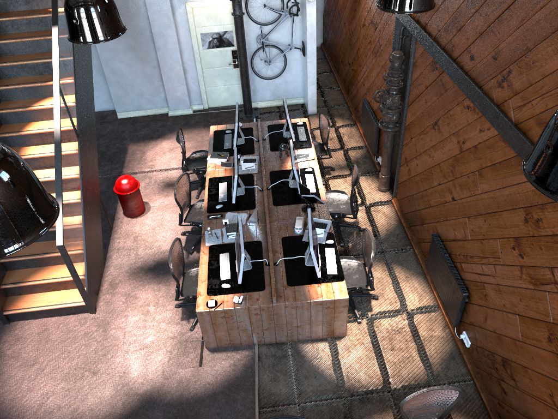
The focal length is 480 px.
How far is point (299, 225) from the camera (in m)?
6.338
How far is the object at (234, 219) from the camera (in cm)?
664.2
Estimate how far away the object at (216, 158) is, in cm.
777.0
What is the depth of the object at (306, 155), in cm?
766.8
